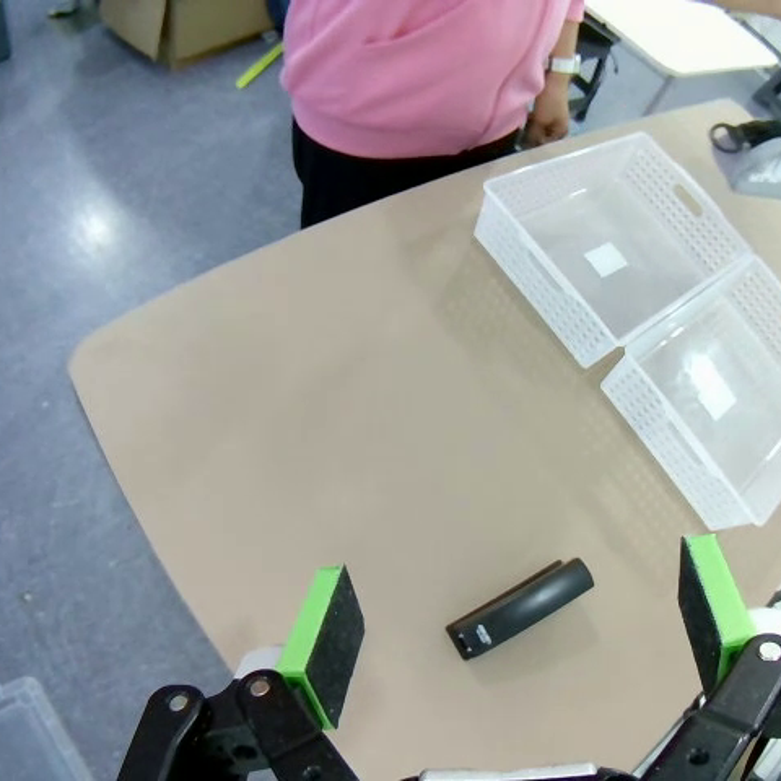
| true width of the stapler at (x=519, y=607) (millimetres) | 34 |
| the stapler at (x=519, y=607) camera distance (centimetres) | 43.8 |
